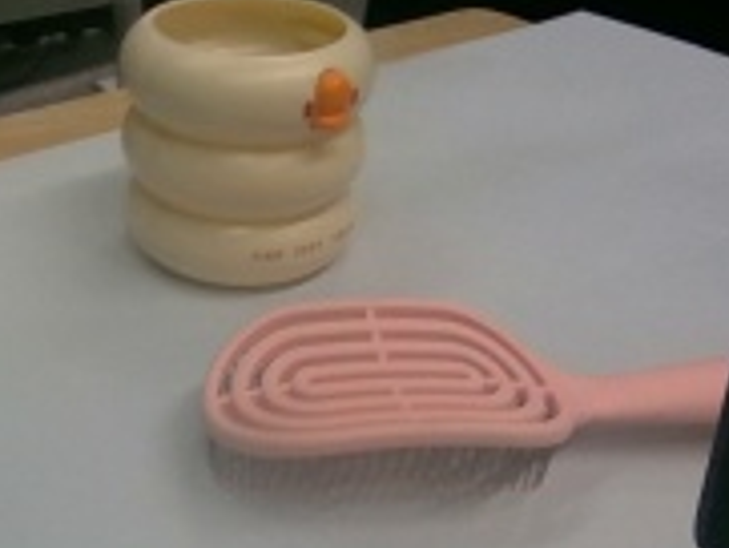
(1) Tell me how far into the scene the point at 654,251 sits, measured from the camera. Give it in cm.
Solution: It's about 44.0cm away.
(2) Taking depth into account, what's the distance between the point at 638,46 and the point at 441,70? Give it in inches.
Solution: The distance is about 6.3in.
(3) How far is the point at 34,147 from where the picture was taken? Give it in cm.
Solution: Around 49.7cm.
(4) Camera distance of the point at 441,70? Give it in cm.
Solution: 61.5cm from the camera.
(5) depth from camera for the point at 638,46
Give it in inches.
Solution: It's 27.0in away.
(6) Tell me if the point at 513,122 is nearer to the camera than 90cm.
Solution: yes
